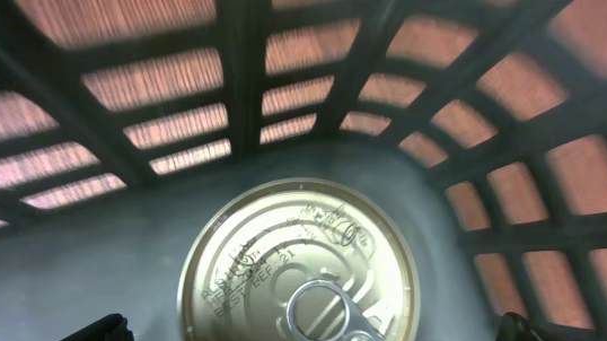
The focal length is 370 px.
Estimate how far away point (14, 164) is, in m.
0.085
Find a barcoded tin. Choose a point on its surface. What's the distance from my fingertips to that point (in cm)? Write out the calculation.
Where the fingertips would meet: pixel (310, 333), depth ≈ 9.5 cm
Barcoded tin: pixel (299, 237), depth ≈ 12.1 cm
Forward = object depth − fingertip depth = 12.1 − 9.5 = 2.6 cm
Right of the fingertips ≈ -0.4 cm
Down from the fingertips ≈ -2.3 cm
Total distance = √(forward² + right² + down²) = √(2.6² + (-0.4)² + (-2.3)²) = 3.5 cm
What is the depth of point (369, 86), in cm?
11.3
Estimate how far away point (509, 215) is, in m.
0.122
